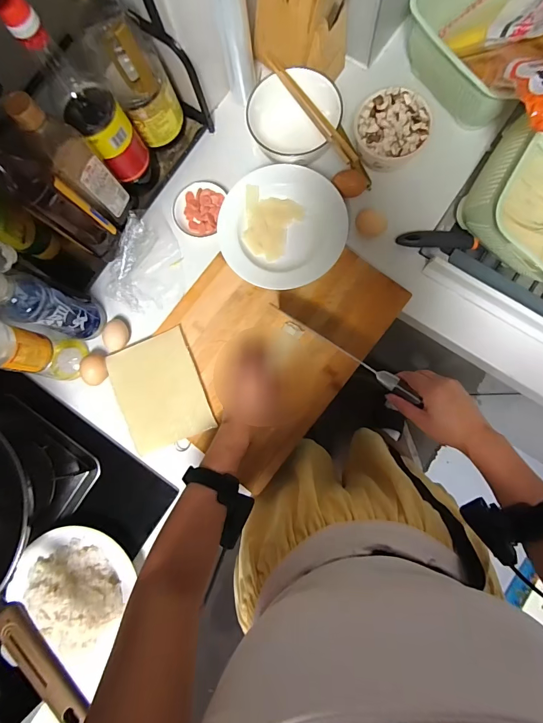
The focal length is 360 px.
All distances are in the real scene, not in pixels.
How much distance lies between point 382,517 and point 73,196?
59.3 centimetres

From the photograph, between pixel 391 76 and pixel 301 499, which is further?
pixel 391 76

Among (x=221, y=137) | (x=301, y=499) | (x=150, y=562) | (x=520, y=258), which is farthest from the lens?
(x=221, y=137)

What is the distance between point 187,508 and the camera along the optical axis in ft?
1.31

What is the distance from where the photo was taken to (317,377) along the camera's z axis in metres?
0.59

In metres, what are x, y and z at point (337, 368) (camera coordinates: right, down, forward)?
(0.108, 0.011, 0.588)

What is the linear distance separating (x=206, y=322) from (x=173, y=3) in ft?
1.38

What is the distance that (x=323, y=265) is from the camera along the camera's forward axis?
592mm

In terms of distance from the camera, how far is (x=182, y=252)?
64.2cm

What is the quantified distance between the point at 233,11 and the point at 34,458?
0.77 meters

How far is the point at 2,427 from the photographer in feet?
2.06

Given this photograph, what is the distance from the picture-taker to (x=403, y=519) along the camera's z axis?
424 millimetres

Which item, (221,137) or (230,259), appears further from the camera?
(221,137)

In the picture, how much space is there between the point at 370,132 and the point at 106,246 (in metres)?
0.46

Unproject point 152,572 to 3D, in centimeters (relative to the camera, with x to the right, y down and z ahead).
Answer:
(-11.7, 20.8, 35.2)

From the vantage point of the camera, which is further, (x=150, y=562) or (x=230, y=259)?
(x=230, y=259)

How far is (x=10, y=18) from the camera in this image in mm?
375

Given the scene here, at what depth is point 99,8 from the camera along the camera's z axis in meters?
0.47

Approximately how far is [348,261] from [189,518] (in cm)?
44.2

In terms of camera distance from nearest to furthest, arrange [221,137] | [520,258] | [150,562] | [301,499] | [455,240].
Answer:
1. [150,562]
2. [301,499]
3. [520,258]
4. [455,240]
5. [221,137]

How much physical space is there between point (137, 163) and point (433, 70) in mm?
524

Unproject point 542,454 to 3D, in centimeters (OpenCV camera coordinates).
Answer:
(101.2, 34.7, 134.0)

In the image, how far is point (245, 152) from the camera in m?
0.72
